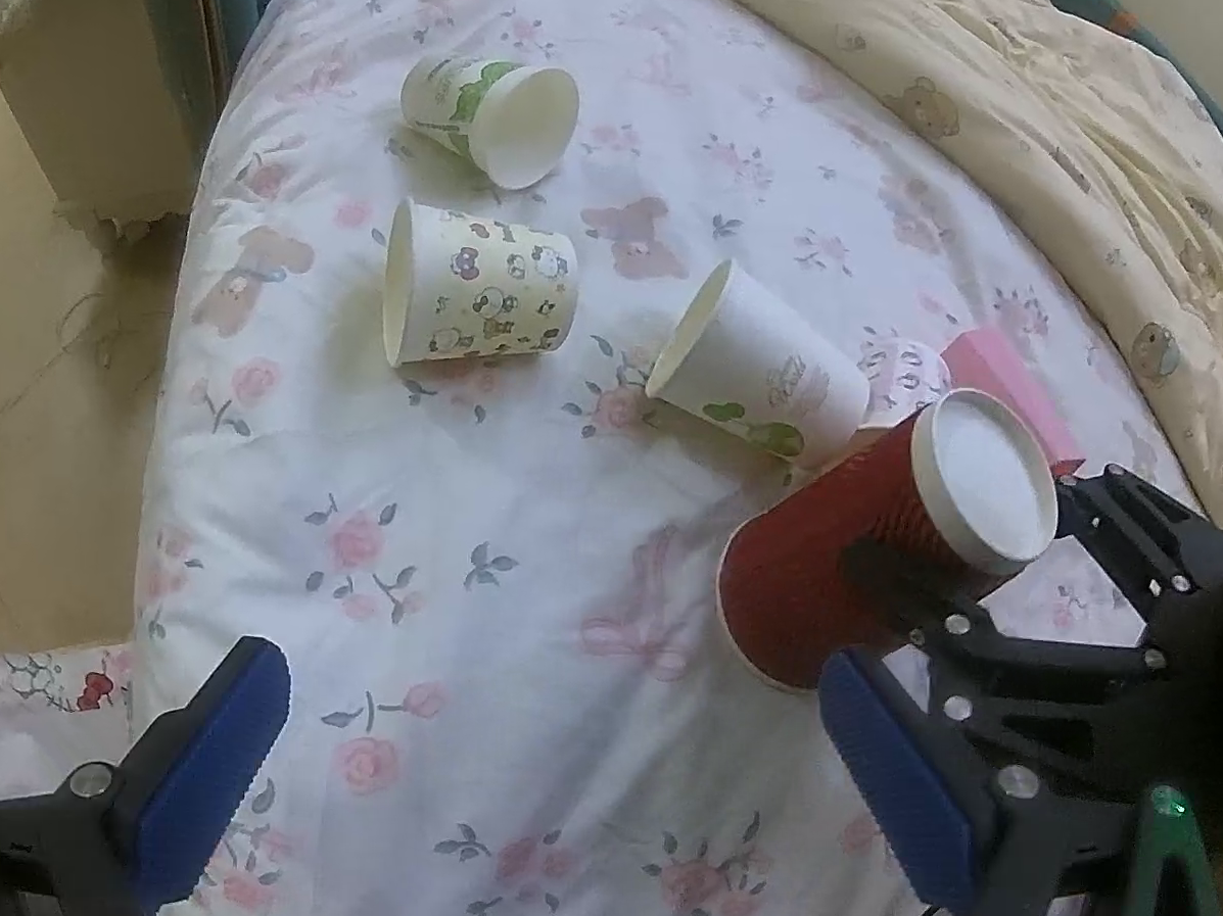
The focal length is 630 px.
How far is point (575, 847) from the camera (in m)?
0.196
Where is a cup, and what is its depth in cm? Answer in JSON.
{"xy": [466, 283], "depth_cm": 22.3}
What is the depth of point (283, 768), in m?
0.177
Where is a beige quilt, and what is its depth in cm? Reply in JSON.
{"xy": [999, 108], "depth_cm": 37.1}
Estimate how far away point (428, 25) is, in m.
0.356
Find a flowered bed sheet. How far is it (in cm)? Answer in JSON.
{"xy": [528, 818], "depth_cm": 19.4}
